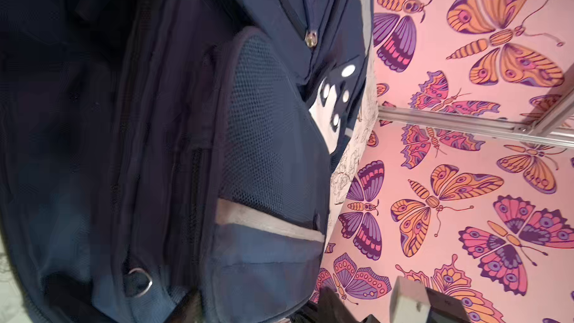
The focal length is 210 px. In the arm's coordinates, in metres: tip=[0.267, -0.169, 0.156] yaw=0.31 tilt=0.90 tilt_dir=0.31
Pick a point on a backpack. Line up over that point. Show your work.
Backpack: pixel (197, 167)
Going straight down, the gripper lands at: (263, 297)
Error right in the picture ≈ 0.002 m
Error up in the picture ≈ 0.049 m
Picture right, in the arm's axes = (cos(yaw), sin(yaw)) = (cos(0.31), sin(0.31)) = (0.952, 0.305)
Picture up, in the arm's axes = (-sin(yaw), cos(yaw)) = (-0.305, 0.952)
Move = error right * picture right + error up * picture up = 0.002 * (0.952, 0.305) + 0.049 * (-0.305, 0.952) = (-0.013, 0.047) m
New position = tip + move = (0.267, -0.169) + (-0.013, 0.047) = (0.254, -0.122) m
Length of the move = sqrt((-0.013)^2 + 0.047^2) = 0.049 m
Already lined up (within 0.02 m)? 0.049 >= 0.02, so no
